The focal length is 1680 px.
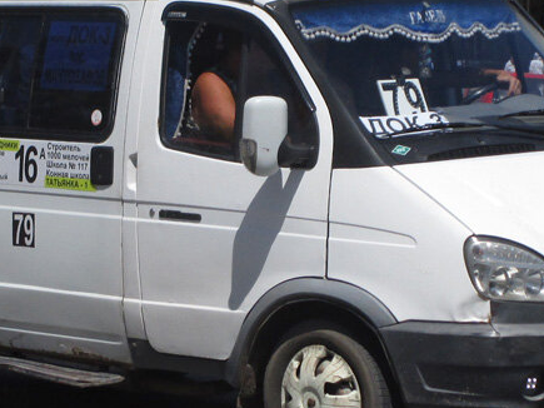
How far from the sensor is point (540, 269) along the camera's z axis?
6.08 meters

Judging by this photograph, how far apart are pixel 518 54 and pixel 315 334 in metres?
1.55

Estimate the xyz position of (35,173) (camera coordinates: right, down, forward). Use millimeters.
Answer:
(-1032, -134, 7347)

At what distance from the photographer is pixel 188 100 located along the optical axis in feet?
22.7

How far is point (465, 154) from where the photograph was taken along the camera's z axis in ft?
21.0

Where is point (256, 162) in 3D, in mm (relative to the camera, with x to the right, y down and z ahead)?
(-57, -161, 6439)

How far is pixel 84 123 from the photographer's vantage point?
7202 mm

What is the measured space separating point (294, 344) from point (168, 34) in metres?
1.41

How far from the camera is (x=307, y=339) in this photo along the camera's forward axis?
21.6 ft

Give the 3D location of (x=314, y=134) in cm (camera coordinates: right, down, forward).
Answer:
(16, -27, 652)

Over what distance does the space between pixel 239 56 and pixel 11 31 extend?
4.20 feet

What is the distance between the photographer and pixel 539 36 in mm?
7362

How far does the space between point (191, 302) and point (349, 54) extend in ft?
3.94

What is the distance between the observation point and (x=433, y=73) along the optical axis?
266 inches

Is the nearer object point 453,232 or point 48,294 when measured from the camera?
point 453,232

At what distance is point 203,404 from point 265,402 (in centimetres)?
176

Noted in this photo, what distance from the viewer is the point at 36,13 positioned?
24.5 feet

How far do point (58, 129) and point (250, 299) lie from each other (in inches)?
49.1

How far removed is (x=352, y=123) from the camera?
6447 millimetres
